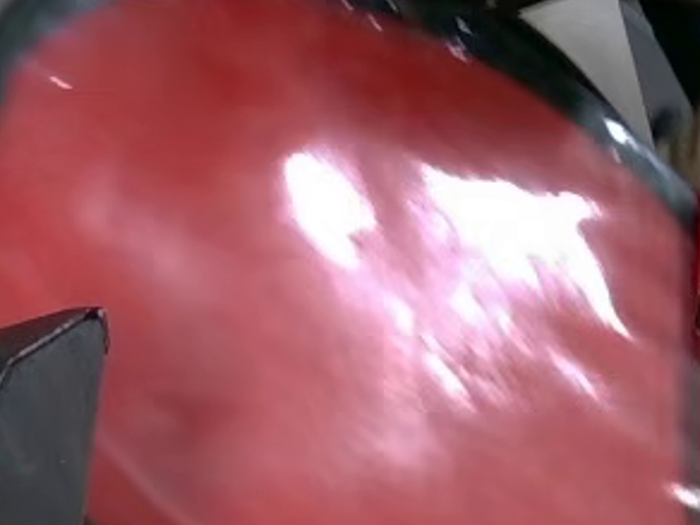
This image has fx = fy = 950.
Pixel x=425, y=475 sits 17cm from the camera.
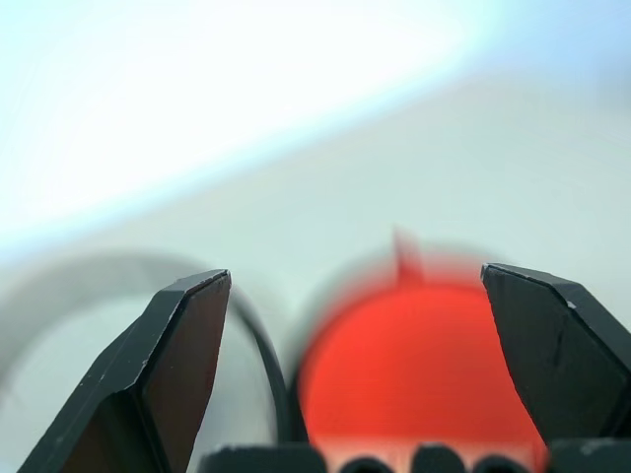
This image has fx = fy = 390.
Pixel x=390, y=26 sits 57cm from the camera.
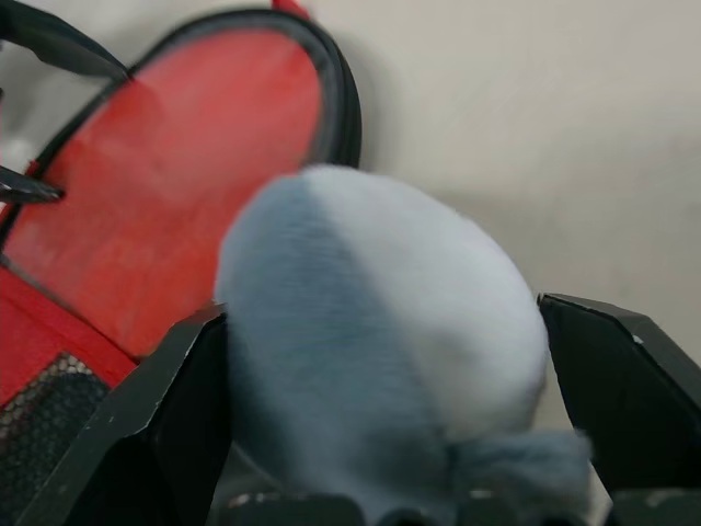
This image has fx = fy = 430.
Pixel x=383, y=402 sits 7cm from the camera.
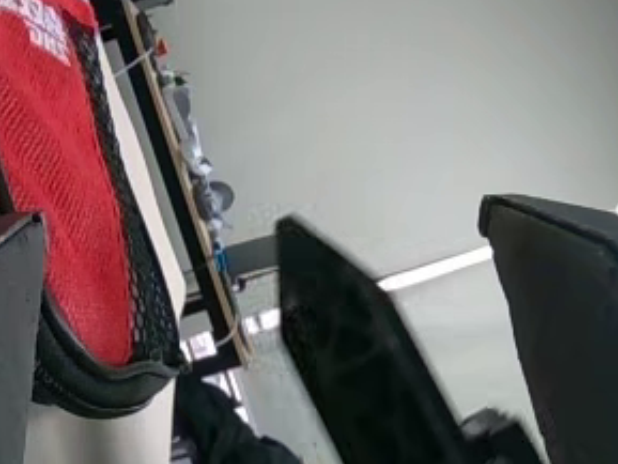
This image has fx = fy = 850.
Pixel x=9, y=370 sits 9cm from the camera.
